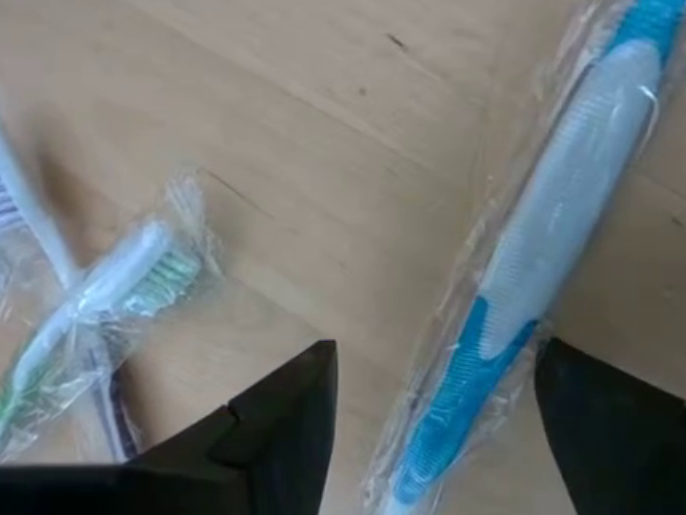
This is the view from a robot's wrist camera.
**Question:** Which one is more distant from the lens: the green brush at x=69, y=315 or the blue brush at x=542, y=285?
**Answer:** green brush

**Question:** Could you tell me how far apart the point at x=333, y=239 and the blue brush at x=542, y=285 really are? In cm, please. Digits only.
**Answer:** 4.5

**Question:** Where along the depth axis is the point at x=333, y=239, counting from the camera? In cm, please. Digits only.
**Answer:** 11.5

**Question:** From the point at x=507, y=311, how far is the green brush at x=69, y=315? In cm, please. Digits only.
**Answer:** 11.4

